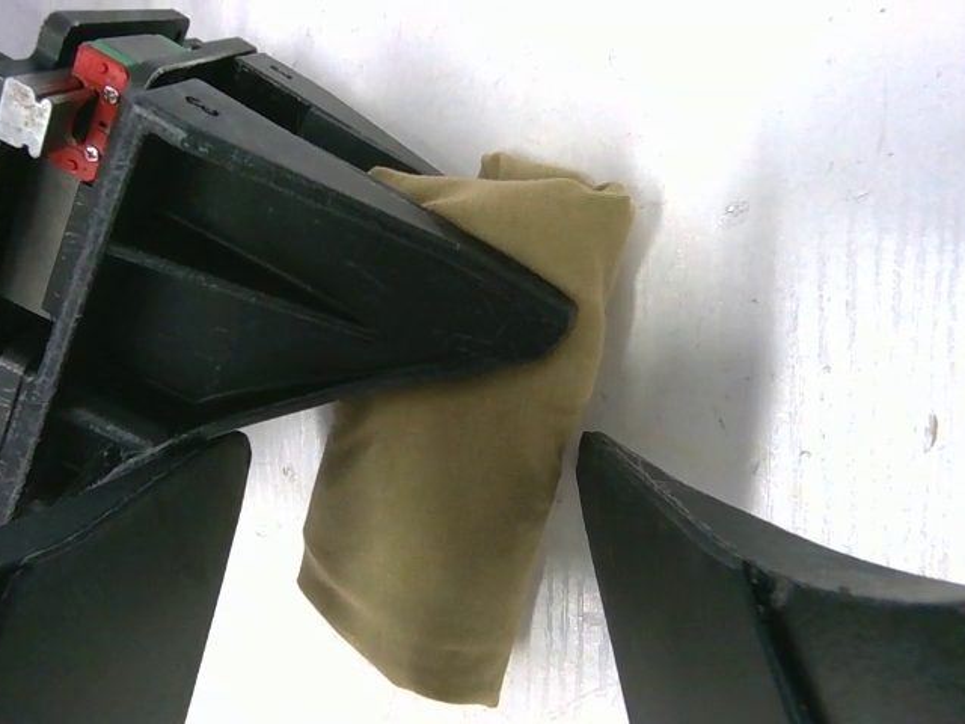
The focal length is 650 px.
Looking at this photo, what's the depth of the khaki fabric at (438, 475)? Roughly is fine. Tell me briefly.
The camera is 5 inches from the khaki fabric.
